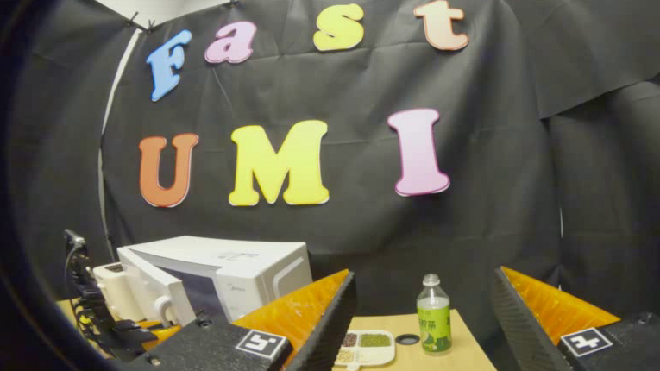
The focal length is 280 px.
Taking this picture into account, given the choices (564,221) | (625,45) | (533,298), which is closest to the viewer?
(533,298)

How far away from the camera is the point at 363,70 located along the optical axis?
84.2 centimetres

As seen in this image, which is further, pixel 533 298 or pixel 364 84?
pixel 364 84

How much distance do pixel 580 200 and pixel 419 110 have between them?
22.40 inches

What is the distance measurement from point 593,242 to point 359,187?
69.3cm

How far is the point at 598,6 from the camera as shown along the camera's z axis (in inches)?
11.56

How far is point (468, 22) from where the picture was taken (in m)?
0.755

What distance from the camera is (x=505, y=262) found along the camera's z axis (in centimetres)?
67.5

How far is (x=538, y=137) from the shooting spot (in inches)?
25.75

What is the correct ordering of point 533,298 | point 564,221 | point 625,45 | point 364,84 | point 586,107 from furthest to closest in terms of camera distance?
point 364,84 > point 564,221 > point 586,107 > point 625,45 > point 533,298

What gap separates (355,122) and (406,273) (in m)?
0.539

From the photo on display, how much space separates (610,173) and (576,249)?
27.6 centimetres

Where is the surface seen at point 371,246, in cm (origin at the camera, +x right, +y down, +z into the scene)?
(11.3, 20.1, 77.9)

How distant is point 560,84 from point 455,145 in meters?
0.399

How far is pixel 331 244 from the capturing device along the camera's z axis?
0.809m

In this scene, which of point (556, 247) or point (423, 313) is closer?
point (423, 313)

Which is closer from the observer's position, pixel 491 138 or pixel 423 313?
pixel 423 313

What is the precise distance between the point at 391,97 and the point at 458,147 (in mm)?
274

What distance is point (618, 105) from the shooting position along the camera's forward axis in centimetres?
33.8

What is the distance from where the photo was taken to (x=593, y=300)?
1.379ft

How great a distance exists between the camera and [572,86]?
48.5cm

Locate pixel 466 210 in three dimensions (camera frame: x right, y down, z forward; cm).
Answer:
(38.7, 8.9, 72.1)

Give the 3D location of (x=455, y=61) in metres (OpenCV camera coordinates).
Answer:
(0.391, -0.467, 0.753)
